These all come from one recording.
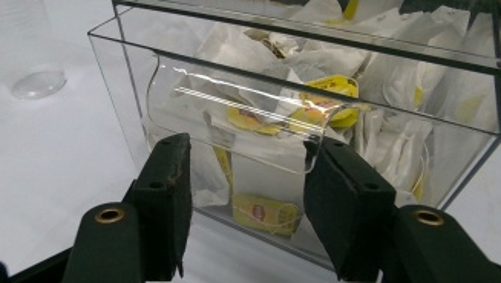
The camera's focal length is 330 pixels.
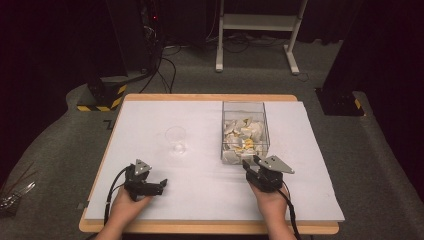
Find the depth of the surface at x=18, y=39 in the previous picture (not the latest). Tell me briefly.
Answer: Estimated at 233 millimetres.
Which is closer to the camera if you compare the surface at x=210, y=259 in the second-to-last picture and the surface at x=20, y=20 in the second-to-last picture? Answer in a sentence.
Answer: That's the surface at x=210, y=259 in the second-to-last picture.
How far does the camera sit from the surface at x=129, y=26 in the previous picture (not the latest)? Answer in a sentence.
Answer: Its depth is about 144 millimetres.
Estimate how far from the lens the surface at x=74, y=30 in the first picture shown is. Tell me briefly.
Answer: Estimated at 369 millimetres.
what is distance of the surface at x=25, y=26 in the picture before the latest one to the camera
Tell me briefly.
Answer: 233 millimetres.
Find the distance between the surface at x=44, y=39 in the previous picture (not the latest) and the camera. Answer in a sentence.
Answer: I'd say 251 millimetres.
